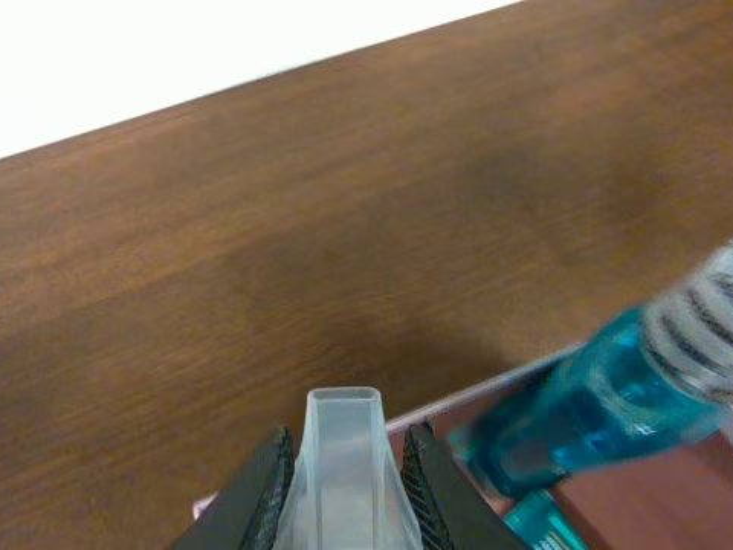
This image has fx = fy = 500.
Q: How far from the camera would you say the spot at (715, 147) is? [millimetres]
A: ~374 millimetres.
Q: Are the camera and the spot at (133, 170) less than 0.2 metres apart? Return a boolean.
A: False
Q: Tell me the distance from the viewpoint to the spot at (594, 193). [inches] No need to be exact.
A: ~14 inches.
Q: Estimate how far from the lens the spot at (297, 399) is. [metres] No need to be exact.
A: ~0.27 metres.
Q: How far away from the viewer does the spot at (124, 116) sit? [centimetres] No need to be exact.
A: ~37 centimetres.
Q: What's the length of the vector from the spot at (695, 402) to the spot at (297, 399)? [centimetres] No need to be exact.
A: ~19 centimetres.
